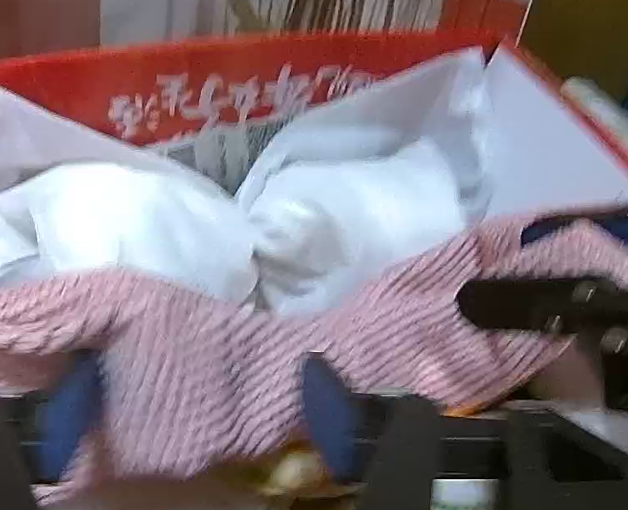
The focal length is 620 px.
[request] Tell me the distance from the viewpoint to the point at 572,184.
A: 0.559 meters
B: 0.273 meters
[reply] B
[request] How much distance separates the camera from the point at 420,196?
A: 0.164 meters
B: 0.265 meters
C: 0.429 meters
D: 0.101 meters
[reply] B
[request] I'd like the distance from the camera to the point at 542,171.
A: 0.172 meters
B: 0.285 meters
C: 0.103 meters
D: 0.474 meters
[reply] B
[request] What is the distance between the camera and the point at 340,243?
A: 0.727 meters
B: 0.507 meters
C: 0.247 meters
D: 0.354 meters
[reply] C
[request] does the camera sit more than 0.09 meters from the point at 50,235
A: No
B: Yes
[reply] B
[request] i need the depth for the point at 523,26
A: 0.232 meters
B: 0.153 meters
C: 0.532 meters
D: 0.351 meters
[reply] C
